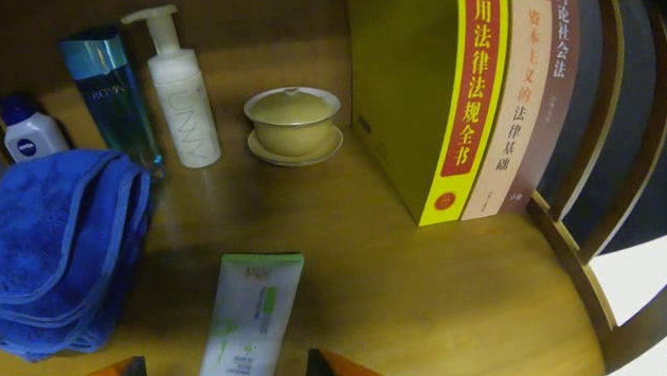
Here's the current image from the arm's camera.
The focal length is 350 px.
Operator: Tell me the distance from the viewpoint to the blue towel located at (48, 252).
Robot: Around 5.8 in.
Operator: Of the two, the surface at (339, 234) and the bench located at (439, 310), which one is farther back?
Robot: The surface at (339, 234).
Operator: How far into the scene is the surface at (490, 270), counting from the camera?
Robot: Around 9.1 in.
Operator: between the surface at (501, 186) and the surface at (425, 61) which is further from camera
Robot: The surface at (501, 186).
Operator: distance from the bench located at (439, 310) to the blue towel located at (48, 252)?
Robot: Around 9.7 in.
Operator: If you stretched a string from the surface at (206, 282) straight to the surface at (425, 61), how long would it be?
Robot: Around 8.7 in.
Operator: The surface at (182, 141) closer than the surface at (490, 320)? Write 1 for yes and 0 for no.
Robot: 0
